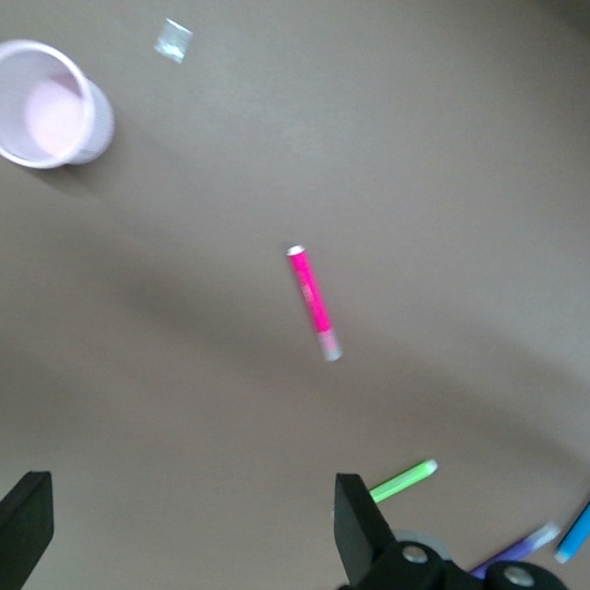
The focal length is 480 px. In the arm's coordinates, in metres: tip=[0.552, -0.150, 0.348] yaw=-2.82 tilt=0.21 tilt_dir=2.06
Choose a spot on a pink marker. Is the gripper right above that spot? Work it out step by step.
Pink marker: at (329, 346)
Going straight down, the gripper lands at: (202, 262)
Gap right in the image: about 0.136 m
Gap up in the image: about -0.098 m
Image right, in the arm's axes = (cos(yaw), sin(yaw)) = (cos(-2.82), sin(-2.82)) = (-0.949, -0.316)
Image up, in the arm's axes = (-sin(yaw), cos(yaw)) = (0.316, -0.949)
Move = gap right * image right + gap up * image up = 0.136 * (-0.949, -0.316) + (-0.098) * (0.316, -0.949) = (-0.160, 0.050) m
Target = tip + move = (0.552, -0.150) + (-0.160, 0.050) = (0.392, -0.100) m
Length of the move = sqrt((-0.160)^2 + 0.050^2) = 0.168 m
Lined up (within 0.02 m)? 0.168 >= 0.02, so no
